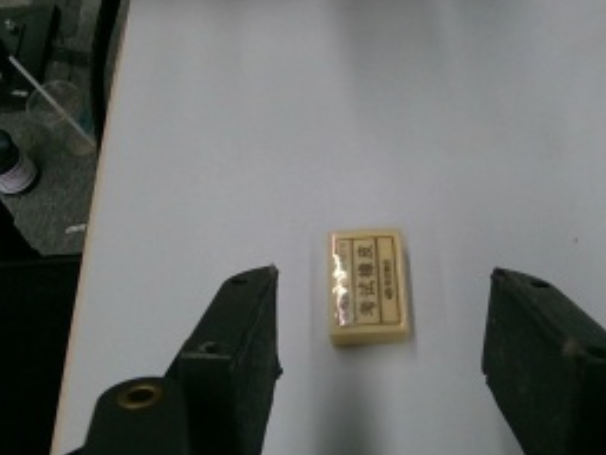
- Length of the small yellow eraser at (369, 291)?
- Around 1.3 inches.
- the small yellow eraser at (369, 291) how wide
- Around 0.8 inches.
- Estimate the camera's range to the small yellow eraser at (369, 291).
- Around 5.8 inches.
